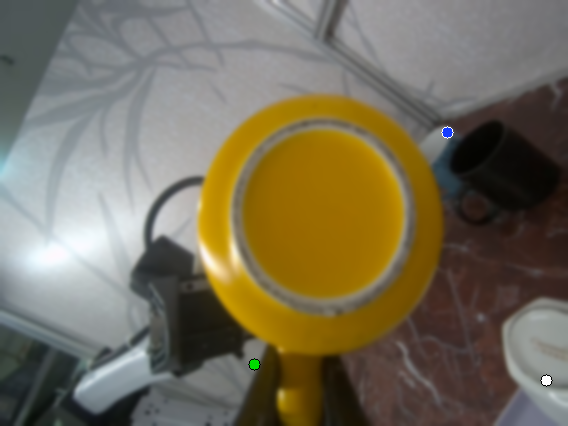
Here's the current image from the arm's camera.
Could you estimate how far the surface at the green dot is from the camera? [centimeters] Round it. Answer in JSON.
{"value_cm": 77}
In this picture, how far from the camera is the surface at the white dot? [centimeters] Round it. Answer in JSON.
{"value_cm": 14}
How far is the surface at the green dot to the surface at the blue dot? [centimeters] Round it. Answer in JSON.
{"value_cm": 79}
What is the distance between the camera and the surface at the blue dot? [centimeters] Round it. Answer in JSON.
{"value_cm": 37}
